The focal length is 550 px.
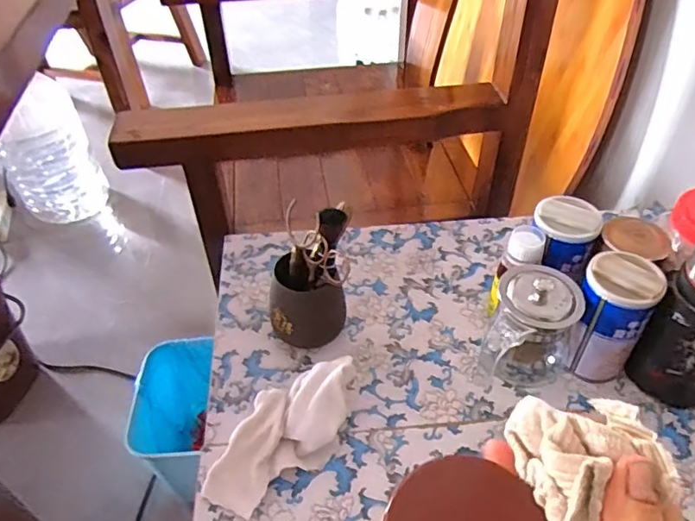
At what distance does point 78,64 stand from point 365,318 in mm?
2057

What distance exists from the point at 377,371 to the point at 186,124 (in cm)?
43.5

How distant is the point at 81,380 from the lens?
1298mm

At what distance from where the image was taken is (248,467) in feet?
1.54

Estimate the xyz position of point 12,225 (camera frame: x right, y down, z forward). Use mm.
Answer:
(-935, -98, 1564)

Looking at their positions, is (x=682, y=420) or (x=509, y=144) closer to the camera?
(x=682, y=420)

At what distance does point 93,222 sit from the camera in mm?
1652

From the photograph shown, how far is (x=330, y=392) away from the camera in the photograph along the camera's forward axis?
1.620 ft

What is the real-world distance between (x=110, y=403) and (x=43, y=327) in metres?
0.24

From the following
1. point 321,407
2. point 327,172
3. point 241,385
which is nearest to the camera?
point 321,407

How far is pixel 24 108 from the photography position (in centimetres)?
136.2

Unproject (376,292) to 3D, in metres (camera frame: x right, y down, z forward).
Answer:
(0.035, 0.038, 0.644)

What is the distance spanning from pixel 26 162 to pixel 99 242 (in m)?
0.29

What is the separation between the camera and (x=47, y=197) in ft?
5.28

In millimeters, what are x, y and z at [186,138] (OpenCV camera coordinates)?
(-221, -168, 763)

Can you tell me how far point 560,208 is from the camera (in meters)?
0.55

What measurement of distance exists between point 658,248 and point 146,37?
2.50 metres

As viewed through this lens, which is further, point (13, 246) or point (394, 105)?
point (13, 246)

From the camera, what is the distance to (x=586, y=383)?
548 mm

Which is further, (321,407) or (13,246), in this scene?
(13,246)

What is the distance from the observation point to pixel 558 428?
21.2 centimetres

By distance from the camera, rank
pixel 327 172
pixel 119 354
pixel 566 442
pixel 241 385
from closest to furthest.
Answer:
pixel 566 442 → pixel 241 385 → pixel 327 172 → pixel 119 354

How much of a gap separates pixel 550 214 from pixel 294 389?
306 millimetres
